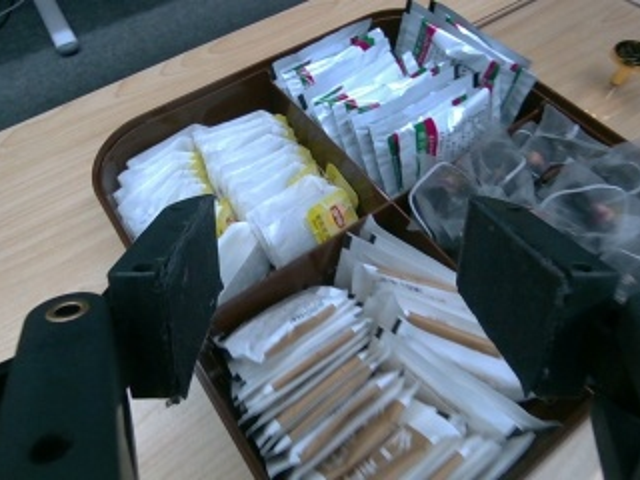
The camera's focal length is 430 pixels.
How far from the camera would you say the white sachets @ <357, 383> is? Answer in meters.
0.183
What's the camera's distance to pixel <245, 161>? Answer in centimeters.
26.0
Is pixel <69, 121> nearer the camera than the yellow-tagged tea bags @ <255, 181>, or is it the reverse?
yellow-tagged tea bags @ <255, 181>
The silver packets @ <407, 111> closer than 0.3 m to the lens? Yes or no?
Yes.
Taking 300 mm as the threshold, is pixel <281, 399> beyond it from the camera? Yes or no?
No.
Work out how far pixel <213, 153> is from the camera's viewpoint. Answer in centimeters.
26.2
